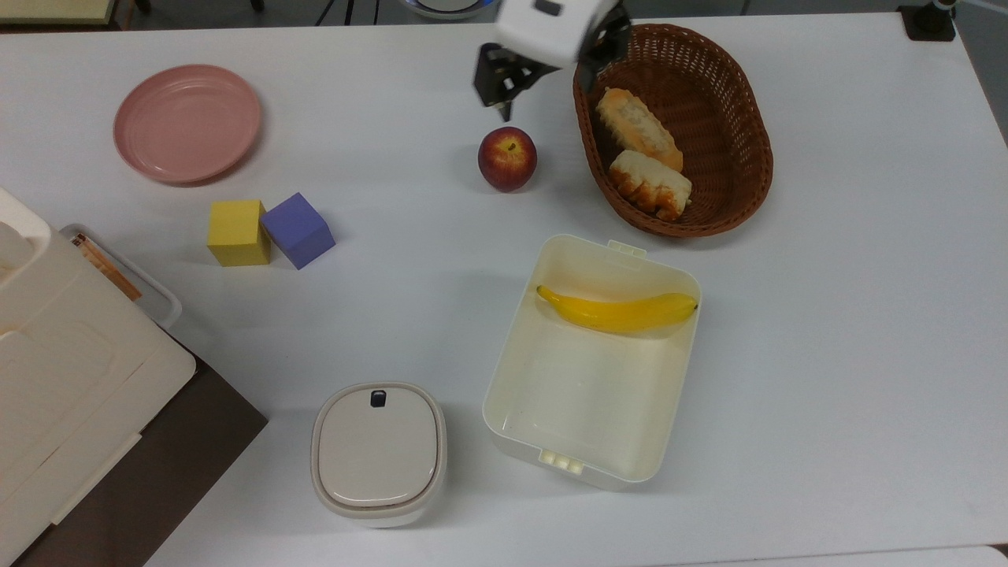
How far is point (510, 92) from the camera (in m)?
0.662
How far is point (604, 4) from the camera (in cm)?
52.8
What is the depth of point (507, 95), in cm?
66.5
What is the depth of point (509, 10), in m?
0.515
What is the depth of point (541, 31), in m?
0.512
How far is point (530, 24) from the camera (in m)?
0.513
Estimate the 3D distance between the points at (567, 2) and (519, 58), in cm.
11.5
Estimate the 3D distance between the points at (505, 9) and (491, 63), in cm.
10.0
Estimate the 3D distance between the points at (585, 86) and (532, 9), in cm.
21.7
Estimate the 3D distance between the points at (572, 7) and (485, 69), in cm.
14.1
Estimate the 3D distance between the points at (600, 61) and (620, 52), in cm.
2.1
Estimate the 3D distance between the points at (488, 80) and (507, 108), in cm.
6.1
